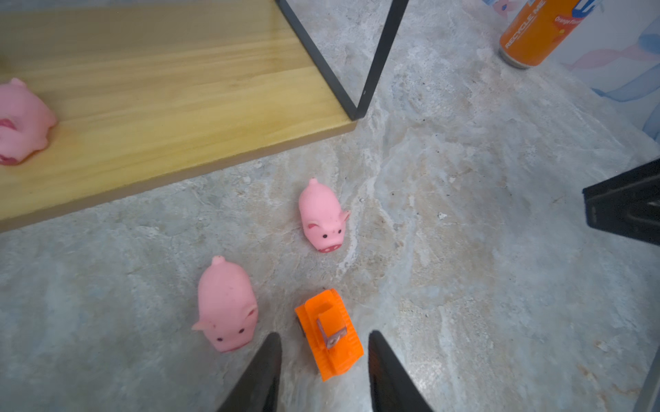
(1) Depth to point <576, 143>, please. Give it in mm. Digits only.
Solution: 287
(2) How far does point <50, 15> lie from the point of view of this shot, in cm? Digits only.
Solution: 20.8
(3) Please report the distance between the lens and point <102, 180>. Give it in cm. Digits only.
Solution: 15.8
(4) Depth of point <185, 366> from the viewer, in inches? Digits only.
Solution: 5.3
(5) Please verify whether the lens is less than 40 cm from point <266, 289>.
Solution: yep
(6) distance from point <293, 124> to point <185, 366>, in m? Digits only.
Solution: 0.181
